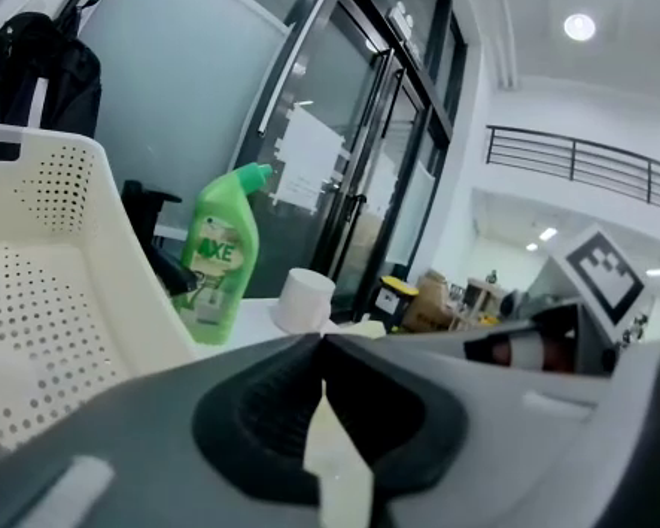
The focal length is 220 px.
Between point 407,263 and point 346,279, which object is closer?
point 346,279

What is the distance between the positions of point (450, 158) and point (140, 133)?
3.355 meters

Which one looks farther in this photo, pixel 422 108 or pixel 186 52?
pixel 422 108

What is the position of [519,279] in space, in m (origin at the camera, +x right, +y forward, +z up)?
(3.615, 3.685, -0.438)

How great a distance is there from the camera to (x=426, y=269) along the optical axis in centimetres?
289.0

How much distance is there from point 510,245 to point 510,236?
174 millimetres

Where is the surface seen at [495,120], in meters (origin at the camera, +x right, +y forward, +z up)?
(3.283, 3.242, 2.624)

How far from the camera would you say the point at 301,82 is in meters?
1.005

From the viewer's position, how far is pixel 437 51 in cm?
188.0

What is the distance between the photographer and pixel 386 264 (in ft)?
8.691

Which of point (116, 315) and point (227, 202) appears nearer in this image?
point (116, 315)

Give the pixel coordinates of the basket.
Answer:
(0,319)

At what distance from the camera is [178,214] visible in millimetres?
908

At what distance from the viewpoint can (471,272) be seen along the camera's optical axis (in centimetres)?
413.4

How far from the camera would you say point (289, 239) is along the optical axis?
56.36 inches

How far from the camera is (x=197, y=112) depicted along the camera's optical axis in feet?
2.492

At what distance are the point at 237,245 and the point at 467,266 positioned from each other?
484.8 centimetres

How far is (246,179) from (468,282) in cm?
200.2
